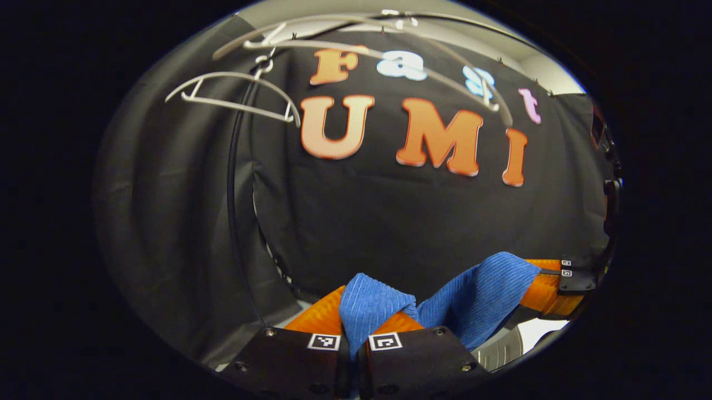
1. What depth would a depth sensor at the camera report for the point at [311, 263], in centimetres? No need to be exact.
Somewhere near 91 cm.
2. please estimate depth for the point at [210, 168]
Answer in centimetres. No need to be exact.
The camera is 57 cm from the point at [210, 168].
3. is the point at [248, 251] nearer to camera compared to the point at [400, 326]
no
4. What's the depth to the point at [384, 67], in centimetres? No need to be exact.
About 56 cm.
5. Let me know the depth of the point at [227, 134]. Answer in centimetres. No need to be exact.
That's 62 cm.
